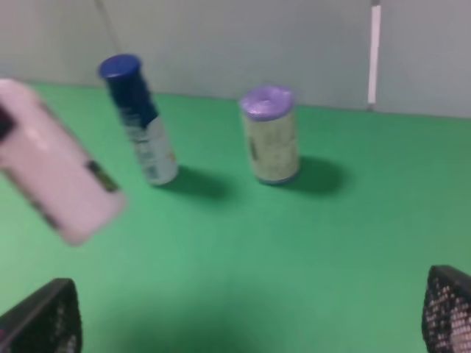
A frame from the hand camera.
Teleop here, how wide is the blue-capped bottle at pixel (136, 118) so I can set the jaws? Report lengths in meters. 0.042
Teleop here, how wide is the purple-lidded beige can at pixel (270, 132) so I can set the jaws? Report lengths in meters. 0.058
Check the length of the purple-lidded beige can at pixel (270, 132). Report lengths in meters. 0.117
